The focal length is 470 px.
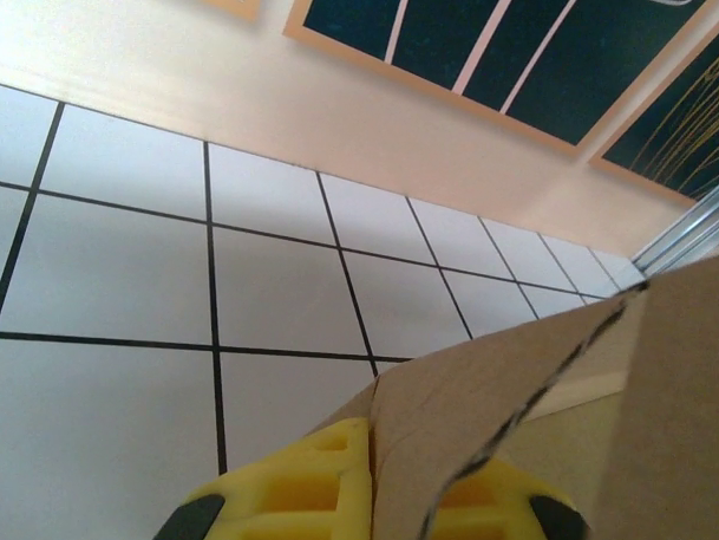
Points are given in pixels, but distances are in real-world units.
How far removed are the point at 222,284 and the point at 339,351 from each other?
0.273ft

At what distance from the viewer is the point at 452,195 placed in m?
0.490

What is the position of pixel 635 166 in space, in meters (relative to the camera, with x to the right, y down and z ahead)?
(0.313, -0.118, 0.526)

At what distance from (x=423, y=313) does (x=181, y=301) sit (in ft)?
0.586

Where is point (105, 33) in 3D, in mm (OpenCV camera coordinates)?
(-166, -155, 306)

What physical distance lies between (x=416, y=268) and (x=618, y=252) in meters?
0.403

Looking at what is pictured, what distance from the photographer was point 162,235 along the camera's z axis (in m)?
0.291

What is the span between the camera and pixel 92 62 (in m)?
0.316

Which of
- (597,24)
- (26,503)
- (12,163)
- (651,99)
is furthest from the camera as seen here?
(651,99)

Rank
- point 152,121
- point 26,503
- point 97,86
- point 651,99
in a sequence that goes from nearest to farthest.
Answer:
point 26,503 < point 97,86 < point 152,121 < point 651,99

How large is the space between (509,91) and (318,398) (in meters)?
0.317

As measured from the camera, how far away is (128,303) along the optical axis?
24.7 centimetres

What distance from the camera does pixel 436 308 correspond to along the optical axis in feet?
1.216

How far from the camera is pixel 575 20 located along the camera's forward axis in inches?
14.91

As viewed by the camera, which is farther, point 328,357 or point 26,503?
point 328,357

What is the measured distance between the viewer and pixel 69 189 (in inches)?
11.03

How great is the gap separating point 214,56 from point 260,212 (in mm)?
114

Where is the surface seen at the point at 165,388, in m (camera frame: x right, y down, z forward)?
(-0.094, 0.057, 0.226)

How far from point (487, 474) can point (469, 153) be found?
1.375ft

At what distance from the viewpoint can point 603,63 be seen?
41.5 centimetres

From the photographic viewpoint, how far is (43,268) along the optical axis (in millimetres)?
238

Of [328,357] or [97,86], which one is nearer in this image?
[328,357]
